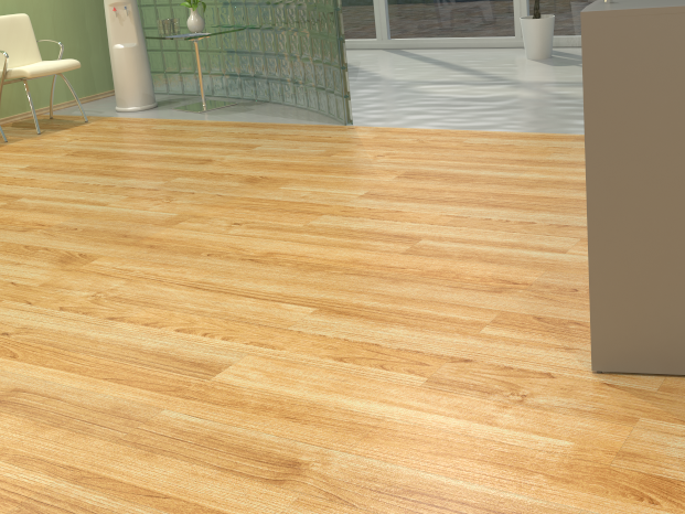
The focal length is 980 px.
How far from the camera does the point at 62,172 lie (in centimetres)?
624

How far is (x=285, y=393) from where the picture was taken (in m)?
3.03

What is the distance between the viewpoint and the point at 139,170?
6.09m

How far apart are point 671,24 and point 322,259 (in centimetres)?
200

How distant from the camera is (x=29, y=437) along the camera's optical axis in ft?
9.63

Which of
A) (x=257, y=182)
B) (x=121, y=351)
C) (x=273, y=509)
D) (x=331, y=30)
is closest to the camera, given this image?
(x=273, y=509)

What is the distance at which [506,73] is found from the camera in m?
8.28

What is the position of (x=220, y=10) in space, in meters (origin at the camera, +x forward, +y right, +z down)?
(8.12, -1.02, -2.06)

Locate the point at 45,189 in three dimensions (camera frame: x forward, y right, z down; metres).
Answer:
(5.86, -1.75, -0.40)

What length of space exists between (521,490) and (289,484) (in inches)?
23.1

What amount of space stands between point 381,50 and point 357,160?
5.00 meters

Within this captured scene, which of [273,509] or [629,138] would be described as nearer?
[273,509]

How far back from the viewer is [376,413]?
2850 millimetres

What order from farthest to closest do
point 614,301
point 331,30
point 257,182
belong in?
point 331,30
point 257,182
point 614,301

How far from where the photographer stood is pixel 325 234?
4.49 metres

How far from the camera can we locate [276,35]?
7615mm

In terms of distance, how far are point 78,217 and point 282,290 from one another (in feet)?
5.83

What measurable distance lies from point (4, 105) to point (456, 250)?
212 inches

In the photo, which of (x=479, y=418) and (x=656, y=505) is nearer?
(x=656, y=505)

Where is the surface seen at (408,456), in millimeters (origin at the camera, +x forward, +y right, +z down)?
(2612, 176, 523)

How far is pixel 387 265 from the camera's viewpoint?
402cm

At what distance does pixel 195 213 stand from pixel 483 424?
267 cm

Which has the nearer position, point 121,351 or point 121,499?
point 121,499
